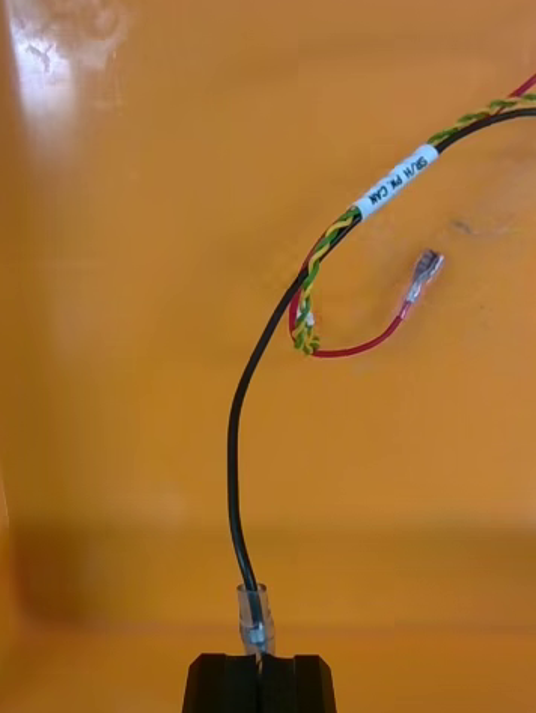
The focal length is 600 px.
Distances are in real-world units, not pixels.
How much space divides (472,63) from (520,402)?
3.93 inches

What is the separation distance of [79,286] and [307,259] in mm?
72

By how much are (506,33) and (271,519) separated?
0.16 meters

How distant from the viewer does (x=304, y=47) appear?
16.7cm

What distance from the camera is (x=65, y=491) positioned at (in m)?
0.20

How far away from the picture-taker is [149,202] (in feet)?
0.59

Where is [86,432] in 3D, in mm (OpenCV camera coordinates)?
(-61, 26, 199)

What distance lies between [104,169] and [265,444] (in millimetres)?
99

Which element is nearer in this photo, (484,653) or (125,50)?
(125,50)

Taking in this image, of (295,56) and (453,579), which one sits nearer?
(295,56)

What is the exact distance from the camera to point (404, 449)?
19.3 cm

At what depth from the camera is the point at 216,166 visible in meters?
0.18

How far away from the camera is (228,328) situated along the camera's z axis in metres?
0.19

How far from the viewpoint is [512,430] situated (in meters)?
0.19

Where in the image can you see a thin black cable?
(235,430)

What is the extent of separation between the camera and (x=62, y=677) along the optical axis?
0.19 meters

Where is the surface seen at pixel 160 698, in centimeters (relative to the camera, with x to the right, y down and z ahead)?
(-3.5, 11.2, 18.8)

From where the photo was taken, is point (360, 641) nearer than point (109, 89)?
No
